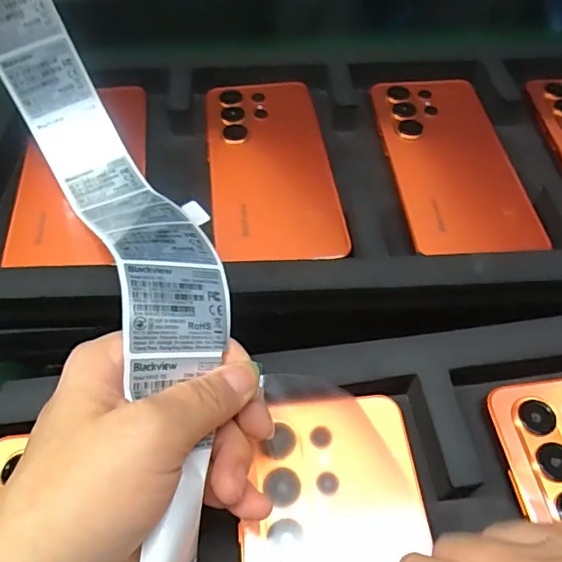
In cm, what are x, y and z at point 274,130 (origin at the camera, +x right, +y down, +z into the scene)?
(-0.4, -10.4, 34.4)

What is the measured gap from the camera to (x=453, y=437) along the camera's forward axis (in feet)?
0.71

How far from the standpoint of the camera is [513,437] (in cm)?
22.6

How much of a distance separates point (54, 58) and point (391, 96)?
222mm

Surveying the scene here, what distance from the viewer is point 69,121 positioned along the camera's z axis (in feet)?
1.00

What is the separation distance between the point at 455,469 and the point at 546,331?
0.08 meters

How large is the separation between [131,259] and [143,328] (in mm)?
28

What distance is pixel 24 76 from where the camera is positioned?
0.29 meters

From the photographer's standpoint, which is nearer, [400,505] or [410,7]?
[400,505]

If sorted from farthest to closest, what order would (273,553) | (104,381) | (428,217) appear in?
(428,217) > (273,553) > (104,381)

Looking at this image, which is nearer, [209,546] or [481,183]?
[209,546]

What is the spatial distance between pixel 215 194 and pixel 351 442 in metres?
0.17

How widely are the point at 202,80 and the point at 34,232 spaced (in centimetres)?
16.5

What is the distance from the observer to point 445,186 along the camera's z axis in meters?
0.31

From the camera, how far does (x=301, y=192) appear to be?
31.1 cm

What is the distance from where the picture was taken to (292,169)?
0.32m

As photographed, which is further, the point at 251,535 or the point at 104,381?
the point at 251,535

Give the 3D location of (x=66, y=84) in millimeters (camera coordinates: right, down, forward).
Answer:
(-128, -118, 300)

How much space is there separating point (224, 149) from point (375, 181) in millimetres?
101

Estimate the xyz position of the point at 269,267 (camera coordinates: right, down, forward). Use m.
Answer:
(-0.006, -0.007, 0.266)

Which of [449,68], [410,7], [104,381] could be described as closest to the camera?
[104,381]

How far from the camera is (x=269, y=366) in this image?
0.738 ft

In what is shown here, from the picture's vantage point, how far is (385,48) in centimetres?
218.9
